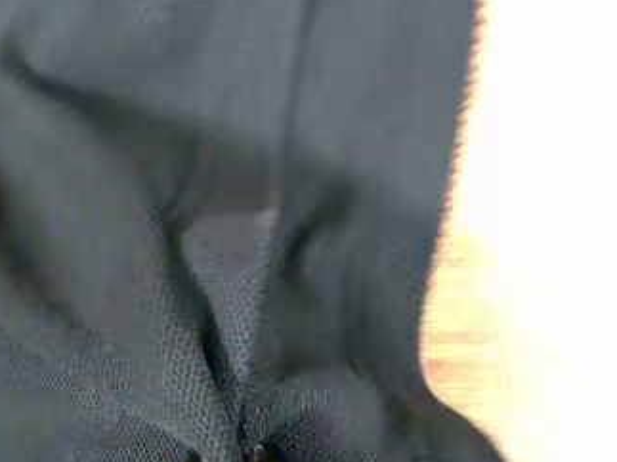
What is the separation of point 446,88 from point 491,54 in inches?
0.46

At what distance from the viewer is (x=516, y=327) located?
0.452ft

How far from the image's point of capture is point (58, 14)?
14.4 cm

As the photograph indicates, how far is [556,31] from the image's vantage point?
5.25 inches

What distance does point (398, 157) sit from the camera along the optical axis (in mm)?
142

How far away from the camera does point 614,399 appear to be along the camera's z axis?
13.6cm

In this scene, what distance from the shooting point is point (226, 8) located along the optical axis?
14.0 cm

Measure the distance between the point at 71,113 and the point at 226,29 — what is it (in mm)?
41

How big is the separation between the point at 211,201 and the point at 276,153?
0.059 ft

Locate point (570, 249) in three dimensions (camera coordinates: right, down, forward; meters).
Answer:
(0.054, 0.004, 0.136)

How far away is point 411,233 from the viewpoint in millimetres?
143

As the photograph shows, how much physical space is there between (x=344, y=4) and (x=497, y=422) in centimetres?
9.8

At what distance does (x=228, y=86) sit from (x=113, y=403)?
0.244 ft

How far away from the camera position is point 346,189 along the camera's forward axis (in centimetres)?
13.9

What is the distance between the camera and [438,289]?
14.0 cm

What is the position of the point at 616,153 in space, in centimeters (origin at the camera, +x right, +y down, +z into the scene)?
(6.2, -1.6, 13.3)

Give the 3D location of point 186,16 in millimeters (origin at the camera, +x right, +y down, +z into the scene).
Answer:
(-28, -49, 141)

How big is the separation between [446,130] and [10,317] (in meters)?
0.108
